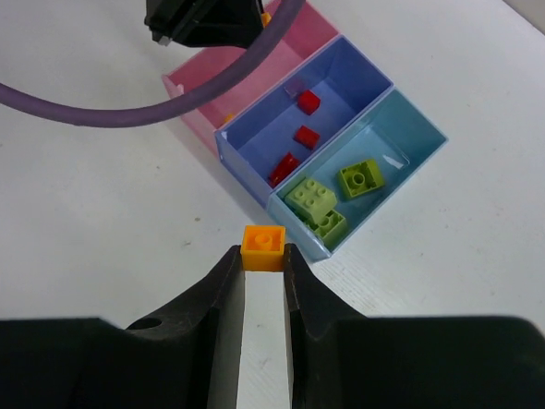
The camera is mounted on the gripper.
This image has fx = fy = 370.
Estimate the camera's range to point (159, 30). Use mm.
225mm
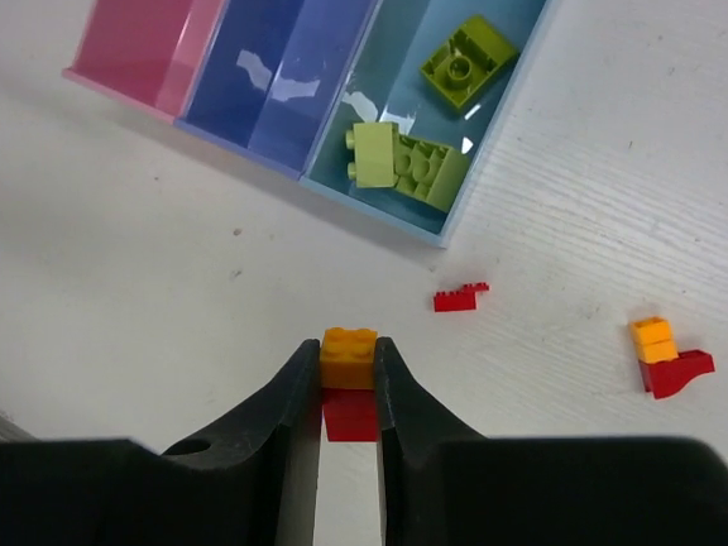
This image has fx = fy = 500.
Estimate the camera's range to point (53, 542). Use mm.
30mm
